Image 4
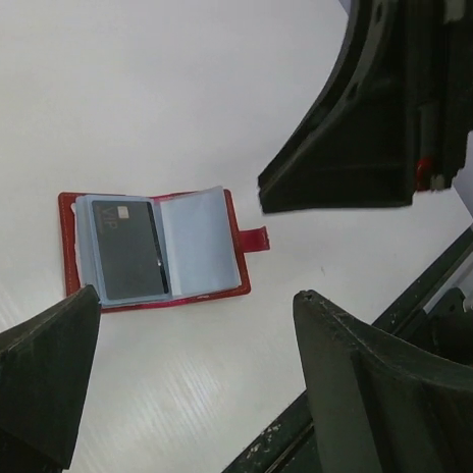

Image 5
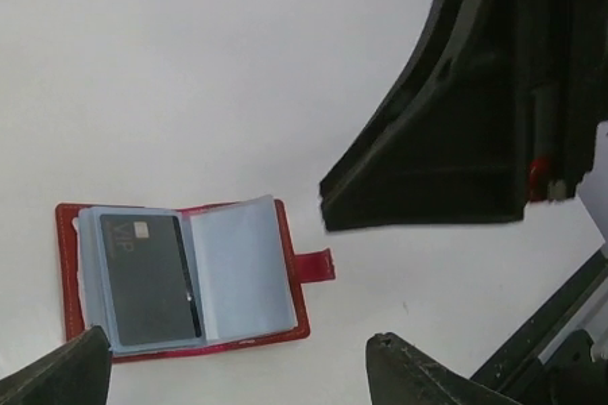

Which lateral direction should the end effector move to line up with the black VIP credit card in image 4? left
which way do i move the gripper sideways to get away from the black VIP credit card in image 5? right
